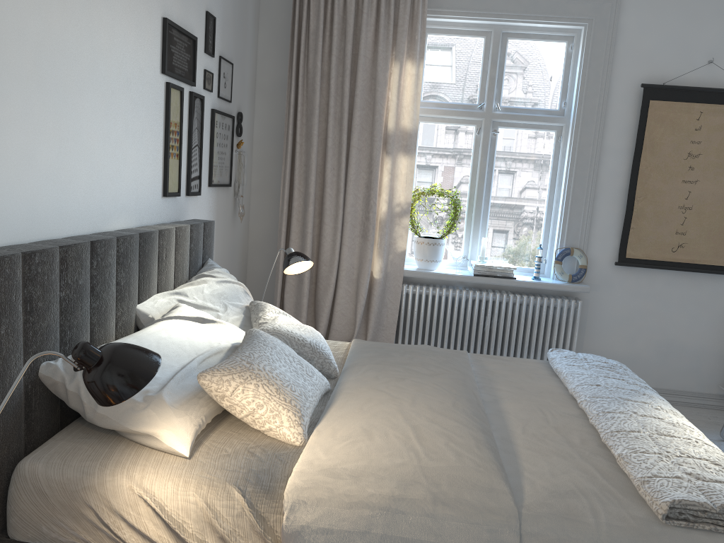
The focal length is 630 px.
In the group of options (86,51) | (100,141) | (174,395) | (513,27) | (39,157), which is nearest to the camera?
(174,395)

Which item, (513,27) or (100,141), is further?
(513,27)

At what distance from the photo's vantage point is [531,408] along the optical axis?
219 centimetres

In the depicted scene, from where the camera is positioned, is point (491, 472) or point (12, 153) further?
point (12, 153)

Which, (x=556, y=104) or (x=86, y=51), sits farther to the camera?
(x=556, y=104)

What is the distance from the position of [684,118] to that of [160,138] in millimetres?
3101

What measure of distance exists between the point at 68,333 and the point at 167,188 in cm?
113

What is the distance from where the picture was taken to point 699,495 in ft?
5.09

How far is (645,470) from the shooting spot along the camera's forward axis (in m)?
1.67

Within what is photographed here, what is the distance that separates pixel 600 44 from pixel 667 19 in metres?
0.42

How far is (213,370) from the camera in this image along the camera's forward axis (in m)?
1.81

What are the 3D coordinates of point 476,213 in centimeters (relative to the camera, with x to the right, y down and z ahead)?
(77, -47, 420)

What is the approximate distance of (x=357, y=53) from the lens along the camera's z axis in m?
3.87

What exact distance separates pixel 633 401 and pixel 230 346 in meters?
1.42

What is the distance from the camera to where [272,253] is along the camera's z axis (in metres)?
4.31

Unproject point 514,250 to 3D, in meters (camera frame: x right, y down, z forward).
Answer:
(1.04, -0.22, 4.27)

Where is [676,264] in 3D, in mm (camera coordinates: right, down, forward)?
(2018, -121, 4016)

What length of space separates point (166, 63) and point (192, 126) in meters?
0.41

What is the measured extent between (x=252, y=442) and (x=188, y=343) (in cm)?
49

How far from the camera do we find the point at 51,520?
1.59 meters

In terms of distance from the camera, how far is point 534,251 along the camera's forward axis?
425cm

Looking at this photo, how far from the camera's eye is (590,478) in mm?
1710

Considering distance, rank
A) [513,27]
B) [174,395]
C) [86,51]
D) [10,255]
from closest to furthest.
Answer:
1. [10,255]
2. [174,395]
3. [86,51]
4. [513,27]
